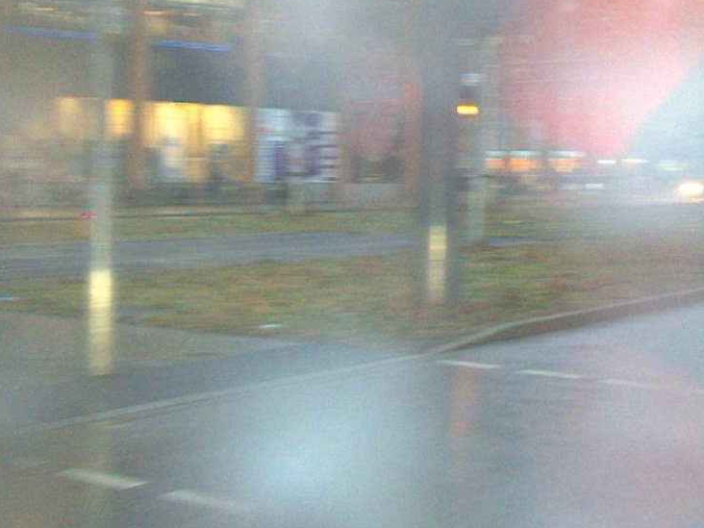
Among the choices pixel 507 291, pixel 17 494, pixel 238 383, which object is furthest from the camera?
pixel 507 291

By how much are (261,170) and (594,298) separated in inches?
2275

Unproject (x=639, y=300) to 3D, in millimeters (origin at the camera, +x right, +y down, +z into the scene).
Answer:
(2934, 352, 16154)

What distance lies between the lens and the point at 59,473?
7559mm

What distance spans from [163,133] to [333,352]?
57.5 metres

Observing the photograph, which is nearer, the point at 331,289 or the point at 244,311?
the point at 244,311

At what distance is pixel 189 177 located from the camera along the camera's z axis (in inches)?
2761

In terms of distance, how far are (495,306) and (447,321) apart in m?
1.09

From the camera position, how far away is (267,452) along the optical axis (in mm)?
8388

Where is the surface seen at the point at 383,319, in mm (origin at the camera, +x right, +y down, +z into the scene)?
(269, 467, 13728)

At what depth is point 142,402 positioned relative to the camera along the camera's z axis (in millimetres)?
9731

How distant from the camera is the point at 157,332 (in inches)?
525

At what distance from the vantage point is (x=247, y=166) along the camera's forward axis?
73159 mm

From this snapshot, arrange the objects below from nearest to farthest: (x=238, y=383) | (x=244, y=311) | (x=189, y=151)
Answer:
(x=238, y=383), (x=244, y=311), (x=189, y=151)

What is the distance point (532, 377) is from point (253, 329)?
3148 millimetres

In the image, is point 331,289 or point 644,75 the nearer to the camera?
point 331,289

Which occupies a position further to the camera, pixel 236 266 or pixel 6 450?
pixel 236 266

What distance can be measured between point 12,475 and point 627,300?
9.64 m

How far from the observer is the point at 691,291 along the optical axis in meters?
17.4

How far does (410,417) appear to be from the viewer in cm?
953

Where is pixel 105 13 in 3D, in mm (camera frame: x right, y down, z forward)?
(-1694, -1632, 10517)

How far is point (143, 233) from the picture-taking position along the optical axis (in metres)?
32.8

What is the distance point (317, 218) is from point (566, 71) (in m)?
41.3
